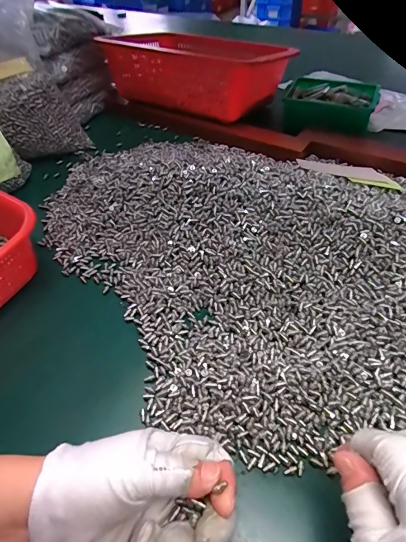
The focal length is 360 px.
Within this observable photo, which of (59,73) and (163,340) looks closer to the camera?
(163,340)

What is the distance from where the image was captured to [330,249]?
1.252 feet

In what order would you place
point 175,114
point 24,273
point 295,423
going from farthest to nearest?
point 175,114, point 24,273, point 295,423

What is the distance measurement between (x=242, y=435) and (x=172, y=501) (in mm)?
75

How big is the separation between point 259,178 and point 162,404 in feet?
0.899

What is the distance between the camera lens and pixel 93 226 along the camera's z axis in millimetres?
444

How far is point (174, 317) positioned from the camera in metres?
0.354

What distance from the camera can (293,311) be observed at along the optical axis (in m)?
0.356

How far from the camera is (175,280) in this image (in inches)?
15.02

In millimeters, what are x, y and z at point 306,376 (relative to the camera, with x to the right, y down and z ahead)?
(85, 86, 293)

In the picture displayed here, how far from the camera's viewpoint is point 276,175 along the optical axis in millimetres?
432

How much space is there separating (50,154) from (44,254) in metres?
0.210

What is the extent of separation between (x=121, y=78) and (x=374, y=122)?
0.463 meters

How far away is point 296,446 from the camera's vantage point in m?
0.271

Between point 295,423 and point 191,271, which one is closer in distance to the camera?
point 295,423

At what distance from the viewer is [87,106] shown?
2.184 feet

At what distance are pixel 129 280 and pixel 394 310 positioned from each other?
267 mm

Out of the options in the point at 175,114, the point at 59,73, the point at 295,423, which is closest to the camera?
the point at 295,423

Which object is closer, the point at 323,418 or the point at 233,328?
the point at 323,418

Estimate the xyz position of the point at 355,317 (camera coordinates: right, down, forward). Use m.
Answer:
(0.145, 0.044, 0.339)

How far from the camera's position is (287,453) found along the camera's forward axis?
0.267m

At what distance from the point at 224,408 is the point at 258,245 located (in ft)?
0.581

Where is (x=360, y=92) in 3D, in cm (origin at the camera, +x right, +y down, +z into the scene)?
(26.3, -29.8, 59.6)
